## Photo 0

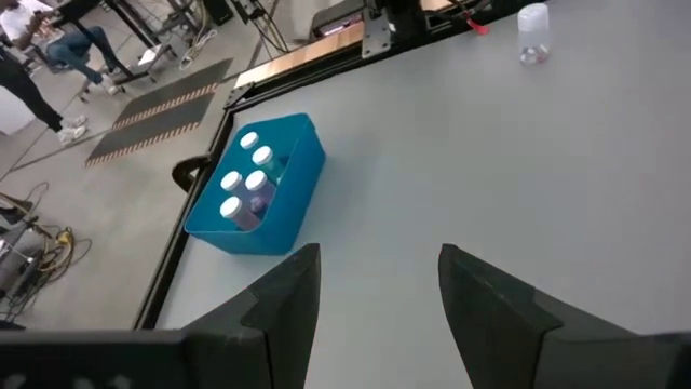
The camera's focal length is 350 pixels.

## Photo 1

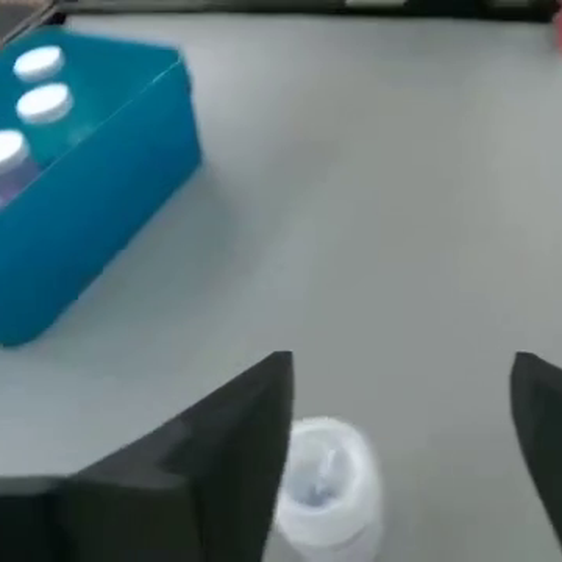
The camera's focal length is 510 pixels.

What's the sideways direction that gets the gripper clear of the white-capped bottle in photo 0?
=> left
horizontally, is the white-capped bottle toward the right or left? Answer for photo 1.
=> left
